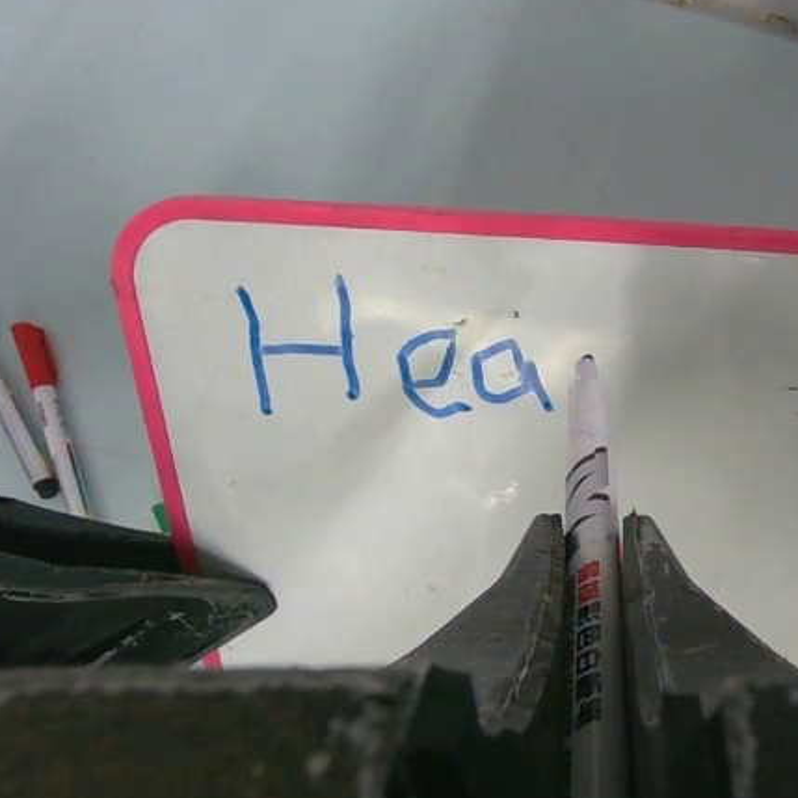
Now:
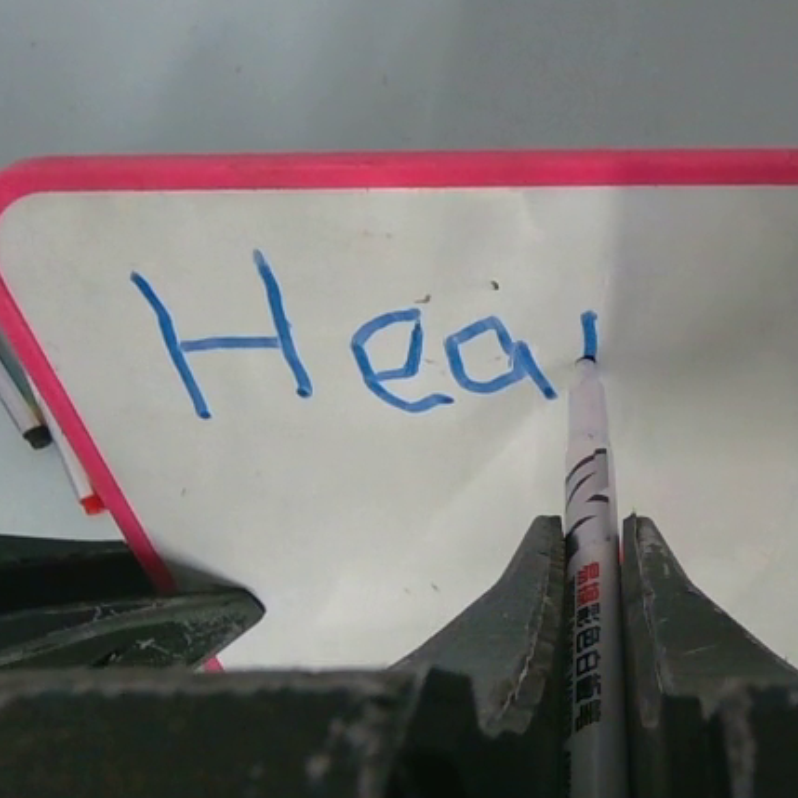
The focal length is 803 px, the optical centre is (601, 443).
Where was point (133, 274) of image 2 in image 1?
[239, 288]
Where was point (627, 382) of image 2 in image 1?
[613, 398]
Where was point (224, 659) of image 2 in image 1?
[227, 655]
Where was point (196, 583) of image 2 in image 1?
[220, 571]
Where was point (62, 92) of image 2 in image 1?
[115, 199]
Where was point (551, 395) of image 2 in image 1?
[549, 408]
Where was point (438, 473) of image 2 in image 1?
[450, 475]
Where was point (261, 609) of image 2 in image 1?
[273, 602]
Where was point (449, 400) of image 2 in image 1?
[468, 409]
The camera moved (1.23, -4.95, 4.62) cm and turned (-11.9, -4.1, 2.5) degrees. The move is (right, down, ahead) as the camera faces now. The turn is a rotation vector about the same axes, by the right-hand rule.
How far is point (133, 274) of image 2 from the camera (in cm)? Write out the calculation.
In image 1: (239, 288)
Lens distortion: small
Without the rotation = (239, 288) rotated by (11.9, 4.1, -2.5) degrees = (276, 129)
Shift in y = 129 − 274 = -145 px
Pixels from centre = 129 − 443 = -314 px
Depth = (focal length × move down − pixels from centre × move ahead) ÷ shift = (803 × (-4.95) − (-314) × 4.62) ÷ (-145) = (-3974.85 − (-1450.68)) ÷ (-145) = -2524.17 ÷ (-145) = 17.4 cm
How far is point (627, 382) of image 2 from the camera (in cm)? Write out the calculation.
In image 1: (613, 398)
Lens distortion: small
Without the rotation = (613, 398) rotated by (11.9, 4.1, -2.5) degrees = (666, 224)
Shift in y = 224 − 382 = -158 px
Pixels from centre = 224 − 443 = -219 px
Depth = (focal length × move down − pixels from centre × move ahead) ÷ shift = (803 × (-4.95) − (-219) × 4.62) ÷ (-158) = (-3974.85 − (-1011.78)) ÷ (-158) = -2963.07 ÷ (-158) = 18.8 cm
